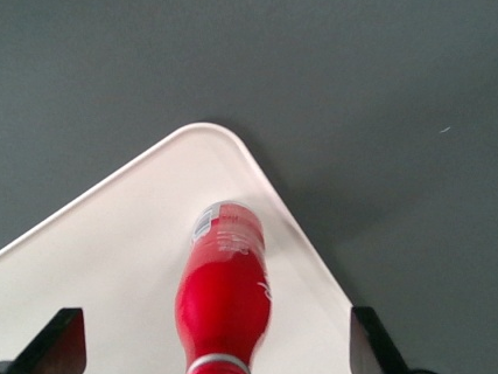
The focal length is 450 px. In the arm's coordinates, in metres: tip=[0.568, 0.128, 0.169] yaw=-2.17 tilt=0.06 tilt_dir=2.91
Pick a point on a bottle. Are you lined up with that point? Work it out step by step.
Bottle: at (224, 300)
Going straight down, the gripper lands at: (223, 188)
Error right in the picture: about 0.002 m
Error up in the picture: about -0.023 m
Picture right, in the arm's axes = (cos(yaw), sin(yaw)) = (cos(-2.17), sin(-2.17)) = (-0.564, -0.826)
Picture up, in the arm's axes = (-sin(yaw), cos(yaw)) = (0.826, -0.564)
Move = error right * picture right + error up * picture up = 0.002 * (-0.564, -0.826) + (-0.023) * (0.826, -0.564) = (-0.020, 0.011) m
New position = tip + move = (0.568, 0.128) + (-0.020, 0.011) = (0.548, 0.139) m
Distance to move = sqrt((-0.020)^2 + 0.011^2) = 0.023 m
Lined up (within 0.02 m)? 0.023 >= 0.02, so no
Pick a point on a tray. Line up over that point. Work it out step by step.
Tray: at (110, 254)
Going straight down, the gripper lands at: (223, 188)
Error right in the picture: about -0.088 m
Error up in the picture: about -0.050 m
Picture right, in the arm's axes = (cos(yaw), sin(yaw)) = (cos(-2.17), sin(-2.17)) = (-0.564, -0.826)
Picture up, in the arm's axes = (-sin(yaw), cos(yaw)) = (0.826, -0.564)
Move = error right * picture right + error up * picture up = -0.088 * (-0.564, -0.826) + (-0.050) * (0.826, -0.564) = (0.008, 0.101) m
New position = tip + move = (0.568, 0.128) + (0.008, 0.101) = (0.576, 0.229) m
Distance to move = sqrt(0.008^2 + 0.101^2) = 0.101 m
Already lined up (within 0.02 m)? 0.101 >= 0.02, so no
